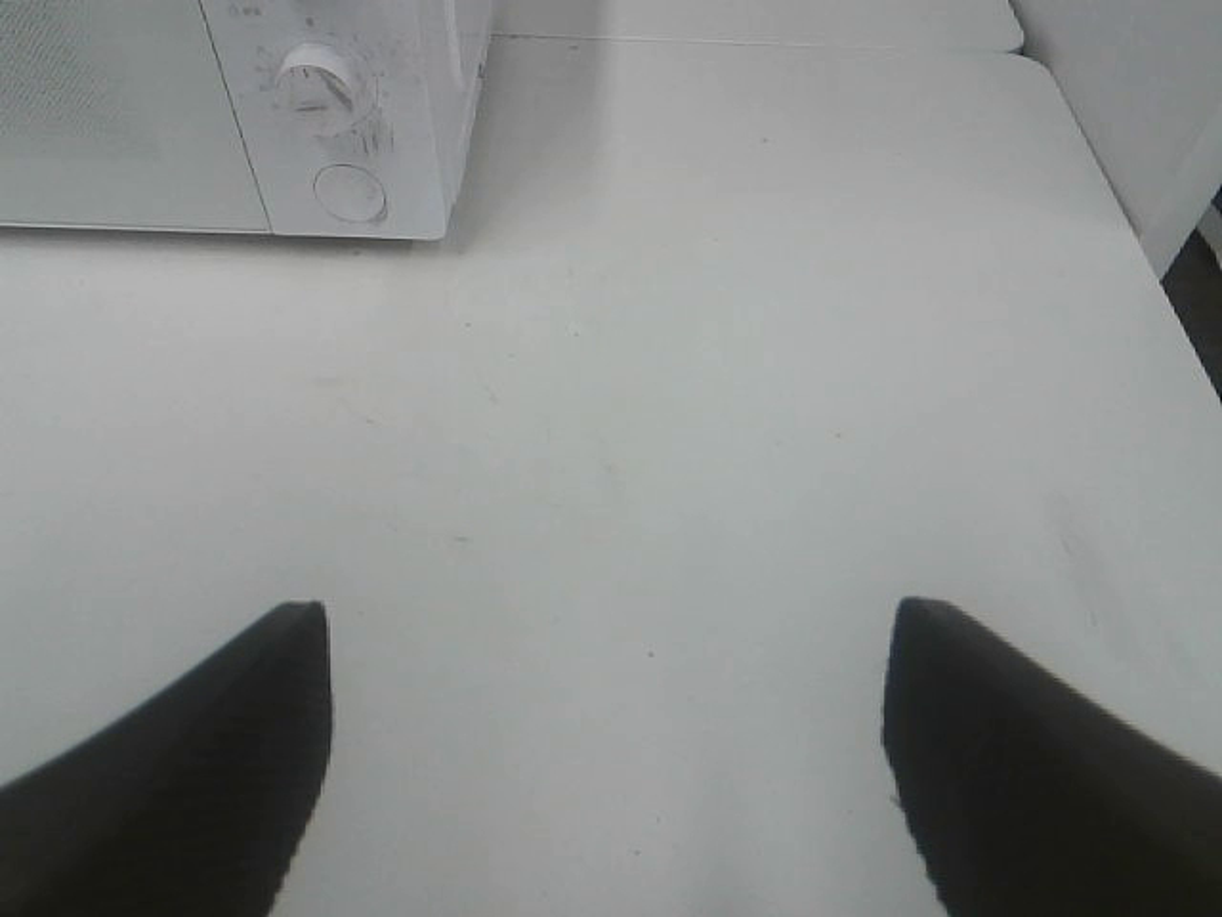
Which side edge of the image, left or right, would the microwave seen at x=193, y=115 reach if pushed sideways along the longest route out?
right
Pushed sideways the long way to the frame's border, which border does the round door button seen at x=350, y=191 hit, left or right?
right
